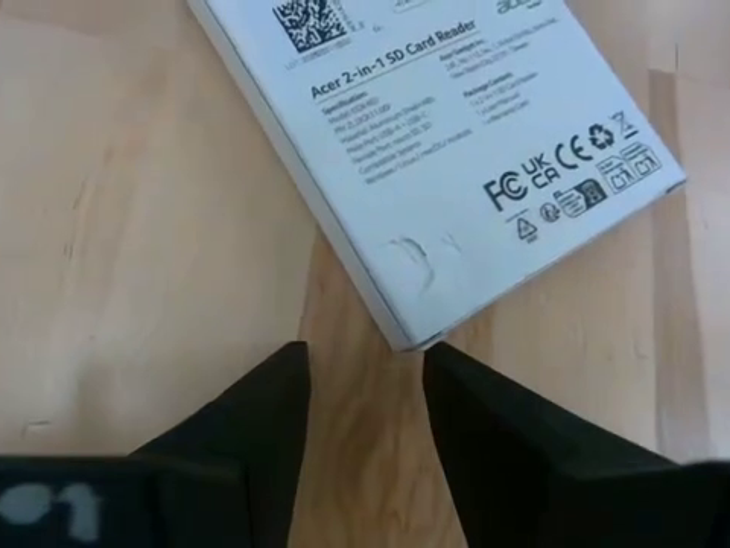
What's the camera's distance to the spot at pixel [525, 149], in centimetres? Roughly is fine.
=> It's 12 centimetres away.
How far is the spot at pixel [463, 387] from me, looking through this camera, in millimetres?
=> Estimated at 84 millimetres.
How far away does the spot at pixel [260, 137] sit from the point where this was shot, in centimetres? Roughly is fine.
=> I'd say 12 centimetres.
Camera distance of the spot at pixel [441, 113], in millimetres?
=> The camera is 117 millimetres from the spot at pixel [441, 113].
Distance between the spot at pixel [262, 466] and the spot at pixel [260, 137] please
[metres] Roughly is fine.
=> Around 0.08 metres.
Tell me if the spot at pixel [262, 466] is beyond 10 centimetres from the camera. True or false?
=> false
